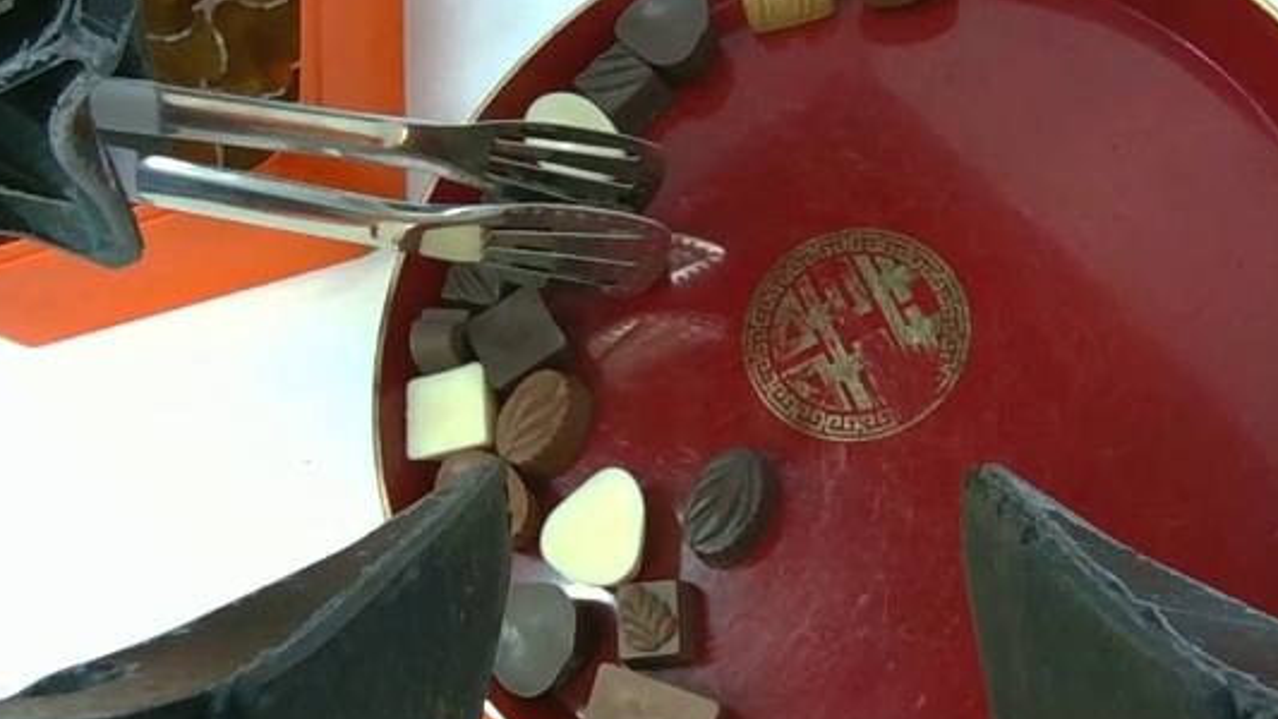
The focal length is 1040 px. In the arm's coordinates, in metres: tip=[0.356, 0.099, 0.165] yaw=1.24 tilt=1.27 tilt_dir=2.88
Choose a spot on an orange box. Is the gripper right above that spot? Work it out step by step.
Orange box: at (10, 286)
Where the gripper would land: (860, 621)
Offset right in the picture: about -0.290 m
Offset up in the picture: about 0.118 m
Picture right, in the arm's axes = (cos(yaw), sin(yaw)) = (cos(1.24), sin(1.24)) = (0.325, 0.946)
Picture up, in the arm's axes = (-sin(yaw), cos(yaw)) = (-0.946, 0.325)
Move = offset right * picture right + offset up * picture up = -0.290 * (0.325, 0.946) + 0.118 * (-0.946, 0.325) = (-0.206, -0.236) m
Goal = tip + move = (0.356, 0.099) + (-0.206, -0.236) = (0.150, -0.137) m
Distance to move = sqrt((-0.206)^2 + (-0.236)^2) = 0.313 m
Lined up (within 0.02 m)? 0.313 >= 0.02, so no
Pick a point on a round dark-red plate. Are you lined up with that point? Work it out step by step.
Round dark-red plate: at (1034, 209)
Where the gripper would land: (860, 621)
Offset right in the picture: about 0.059 m
Offset up in the picture: about 0.122 m
Picture right, in the arm's axes = (cos(yaw), sin(yaw)) = (cos(1.24), sin(1.24)) = (0.325, 0.946)
Picture up, in the arm's axes = (-sin(yaw), cos(yaw)) = (-0.946, 0.325)
Move = offset right * picture right + offset up * picture up = 0.059 * (0.325, 0.946) + 0.122 * (-0.946, 0.325) = (-0.096, 0.095) m
Goal = tip + move = (0.356, 0.099) + (-0.096, 0.095) = (0.260, 0.194) m
Distance to move = sqrt((-0.096)^2 + 0.095^2) = 0.135 m
Lined up (within 0.02 m)? 0.135 >= 0.02, so no
